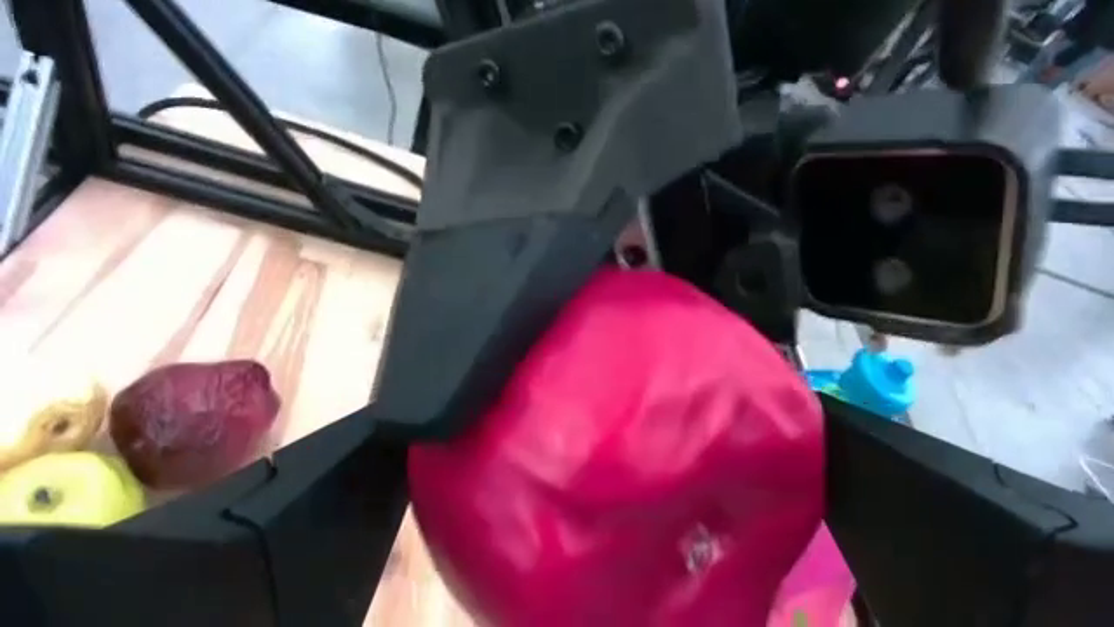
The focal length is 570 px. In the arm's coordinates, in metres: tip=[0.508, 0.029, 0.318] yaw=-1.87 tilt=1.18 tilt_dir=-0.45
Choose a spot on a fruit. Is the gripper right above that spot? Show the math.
Fruit: pixel (627, 455)
Where the gripper would land: (613, 412)
Error right in the picture ≈ -0.011 m, ignoring height (the point only appears right of the landing spot because of the viewpoint)
Error up in the picture ≈ -0.026 m
Picture right, in the arm's axes = (cos(yaw), sin(yaw)) = (cos(-1.87), sin(-1.87)) = (-0.295, -0.956)
Picture up, in the arm's axes = (-sin(yaw), cos(yaw)) = (0.956, -0.295)
Move = error right × picture right + error up × picture up = -0.011 × (-0.295, -0.956) + (-0.026) × (0.956, -0.295) = (-0.022, 0.018) m
Goal = tip + move = (0.508, 0.029) + (-0.022, 0.018) = (0.486, 0.047) m
Length of the move = √((-0.022)² + 0.018²) = 0.028 m
Lined up (within 0.02 m)? 0.028 ≥ 0.02, so no
